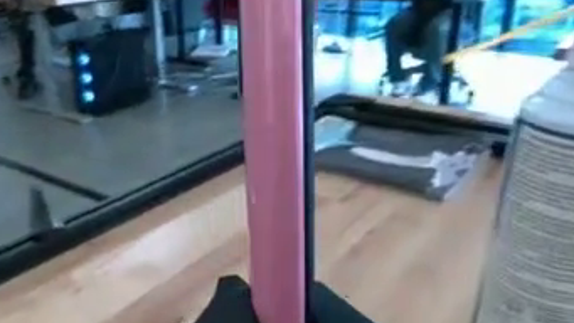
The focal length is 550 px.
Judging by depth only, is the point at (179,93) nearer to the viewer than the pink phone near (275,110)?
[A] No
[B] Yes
A

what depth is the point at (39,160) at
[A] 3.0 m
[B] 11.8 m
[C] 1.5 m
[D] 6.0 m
A

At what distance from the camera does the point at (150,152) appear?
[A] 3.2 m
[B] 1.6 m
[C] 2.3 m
A

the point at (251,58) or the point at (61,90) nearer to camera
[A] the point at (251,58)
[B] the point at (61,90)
A

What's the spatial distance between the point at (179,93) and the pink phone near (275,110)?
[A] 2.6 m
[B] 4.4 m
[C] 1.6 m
B

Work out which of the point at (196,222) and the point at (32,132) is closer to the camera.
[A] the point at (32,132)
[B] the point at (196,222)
B

